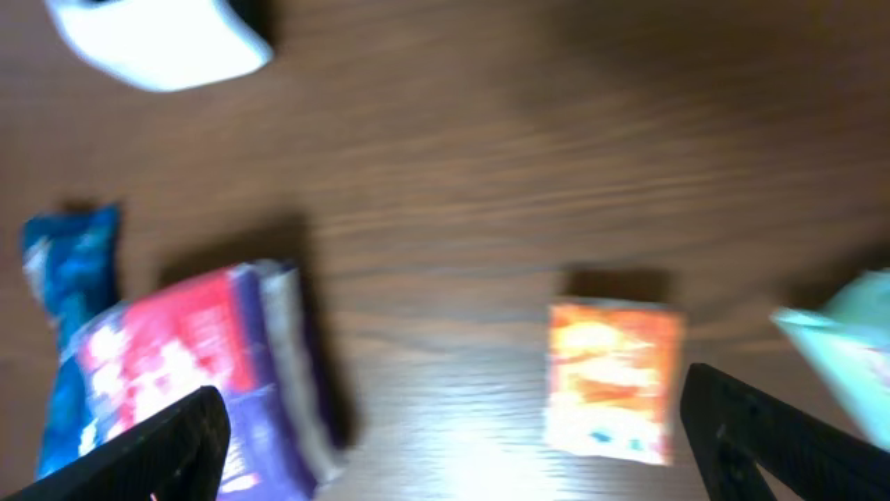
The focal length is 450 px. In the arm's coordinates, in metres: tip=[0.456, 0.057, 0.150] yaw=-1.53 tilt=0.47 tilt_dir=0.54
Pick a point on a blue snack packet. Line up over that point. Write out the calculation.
Blue snack packet: at (70, 242)
Spot straight below the gripper: (511, 308)
Offset right in the picture ≈ -0.282 m
Offset up in the picture ≈ 0.036 m
Picture right, in the arm's axes = (cos(yaw), sin(yaw)) = (cos(-1.53), sin(-1.53)) = (0.041, -0.999)
Picture up, in the arm's axes = (-sin(yaw), cos(yaw)) = (0.999, 0.041)
Move = offset right × picture right + offset up × picture up = -0.282 × (0.041, -0.999) + 0.036 × (0.999, 0.041) = (0.024, 0.283) m
New position = tip + move = (0.456, 0.057) + (0.024, 0.283) = (0.480, 0.340) m
Distance to move = √(0.024² + 0.283²) = 0.284 m
Lined up before moving (within 0.02 m)? 0.284 ≥ 0.02, so no
